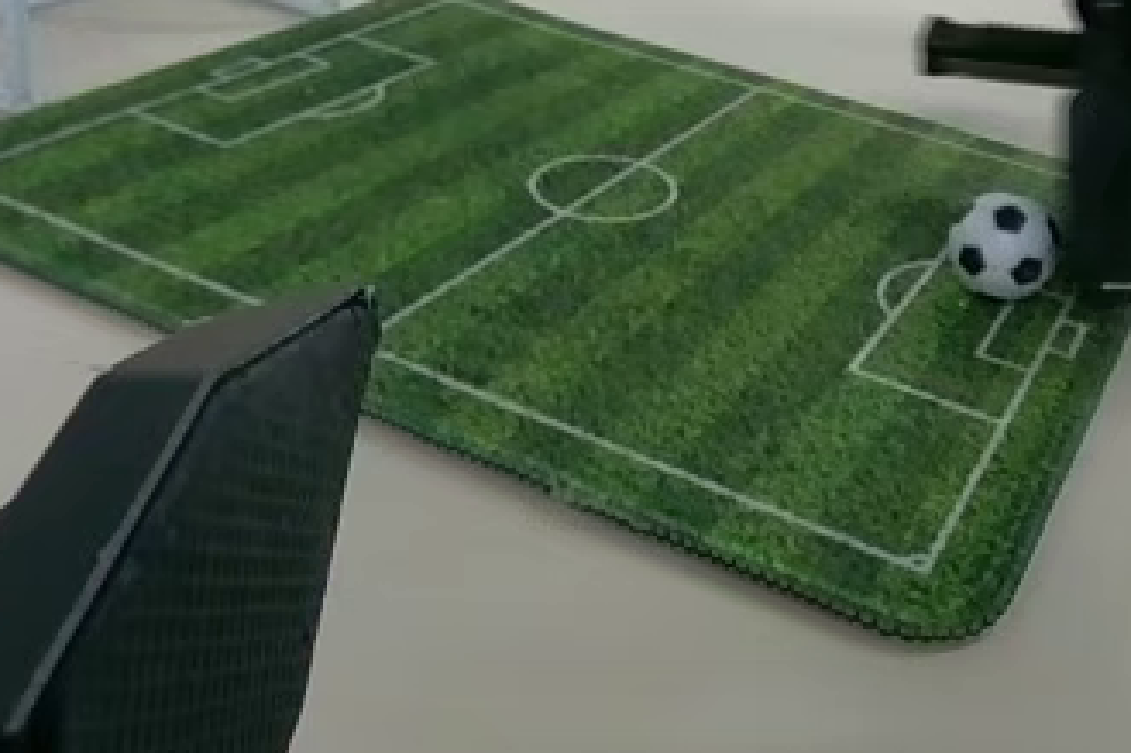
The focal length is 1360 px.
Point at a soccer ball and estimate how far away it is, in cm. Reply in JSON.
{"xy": [1002, 252], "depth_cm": 28.0}
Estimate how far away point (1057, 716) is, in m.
0.178
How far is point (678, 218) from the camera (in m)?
0.296
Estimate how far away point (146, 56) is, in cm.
33.9
